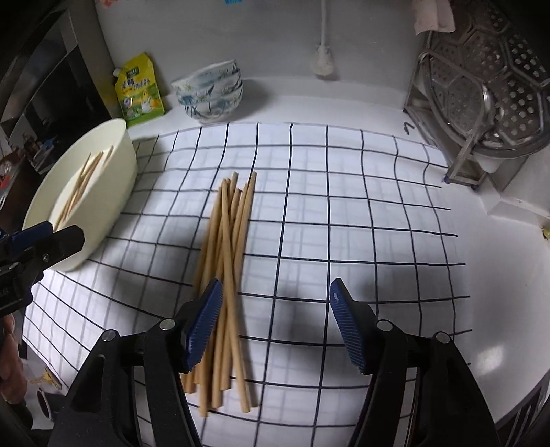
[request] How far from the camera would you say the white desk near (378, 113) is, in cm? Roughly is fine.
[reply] ~33 cm
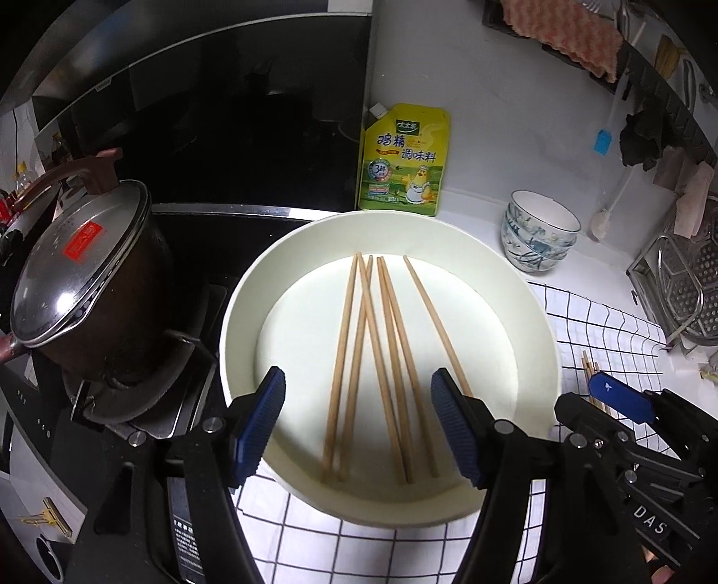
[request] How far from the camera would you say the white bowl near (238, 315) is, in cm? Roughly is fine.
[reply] ~21 cm
